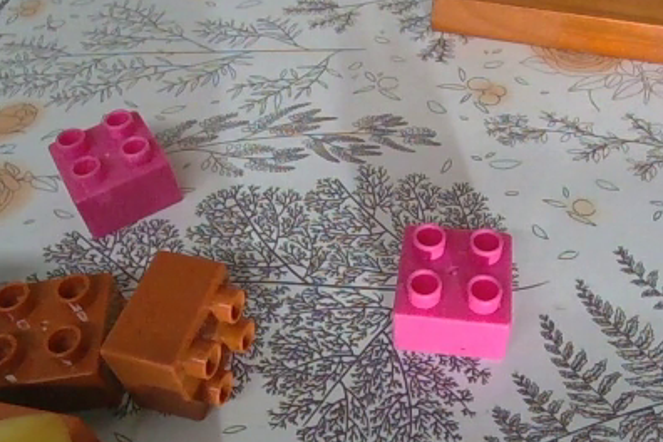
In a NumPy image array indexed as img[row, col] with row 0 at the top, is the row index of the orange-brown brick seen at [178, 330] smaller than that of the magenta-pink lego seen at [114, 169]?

no

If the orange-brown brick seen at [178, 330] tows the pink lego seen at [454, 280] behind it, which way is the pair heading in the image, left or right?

left

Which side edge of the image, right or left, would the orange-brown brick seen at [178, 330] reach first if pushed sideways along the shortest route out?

left

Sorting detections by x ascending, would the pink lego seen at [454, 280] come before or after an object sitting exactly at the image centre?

after

